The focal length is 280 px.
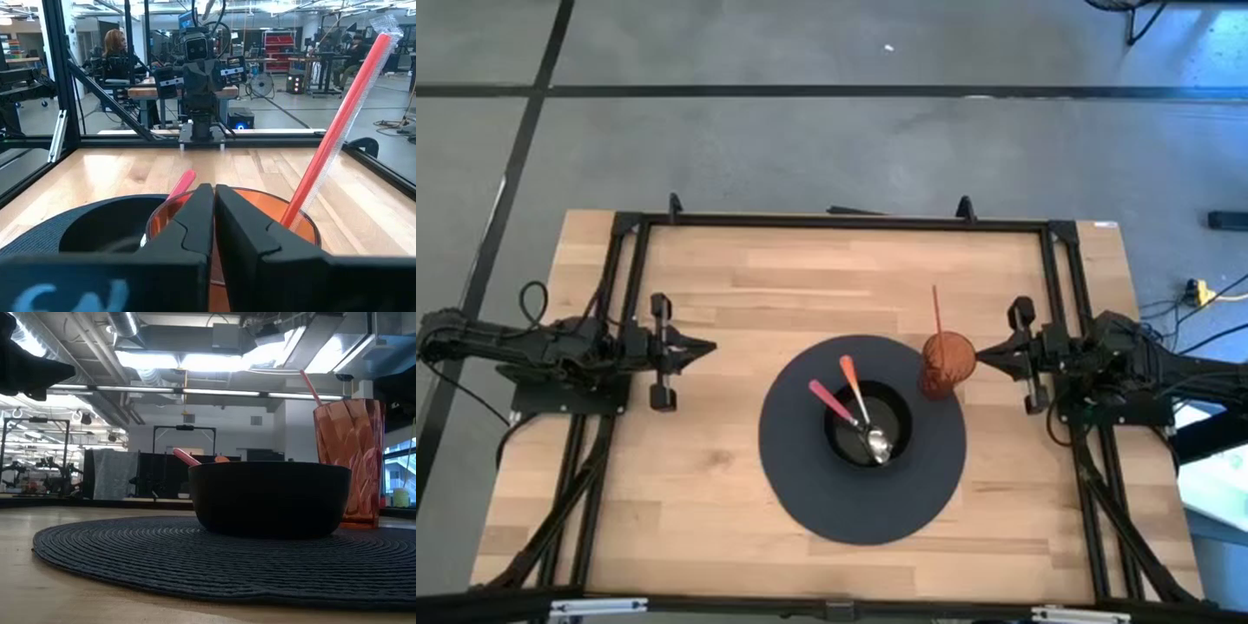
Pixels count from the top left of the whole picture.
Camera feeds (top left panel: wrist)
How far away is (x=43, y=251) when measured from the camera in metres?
0.378

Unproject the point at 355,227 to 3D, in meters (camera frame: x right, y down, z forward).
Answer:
(0.234, 0.114, 0.466)

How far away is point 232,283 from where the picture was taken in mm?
83

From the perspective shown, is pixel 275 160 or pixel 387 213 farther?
pixel 275 160

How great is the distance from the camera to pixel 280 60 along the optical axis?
16.212 ft

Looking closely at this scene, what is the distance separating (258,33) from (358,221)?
484.0 centimetres

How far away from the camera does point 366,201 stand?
1.794ft

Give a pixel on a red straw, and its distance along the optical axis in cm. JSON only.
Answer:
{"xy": [334, 138], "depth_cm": 17.4}

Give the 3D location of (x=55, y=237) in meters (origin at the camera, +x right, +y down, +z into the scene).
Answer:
(-0.232, 0.123, 0.407)

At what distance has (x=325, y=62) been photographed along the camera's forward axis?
16.172ft

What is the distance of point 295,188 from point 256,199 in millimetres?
440

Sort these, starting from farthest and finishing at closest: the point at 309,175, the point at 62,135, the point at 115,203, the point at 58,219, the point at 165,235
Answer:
the point at 62,135
the point at 58,219
the point at 115,203
the point at 309,175
the point at 165,235

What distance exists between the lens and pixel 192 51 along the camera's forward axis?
1.942ft

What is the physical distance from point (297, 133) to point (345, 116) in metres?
0.806

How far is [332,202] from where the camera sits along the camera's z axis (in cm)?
54.2

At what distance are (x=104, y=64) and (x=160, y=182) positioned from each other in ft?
7.027

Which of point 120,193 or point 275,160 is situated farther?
point 275,160

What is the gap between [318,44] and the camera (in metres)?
4.861
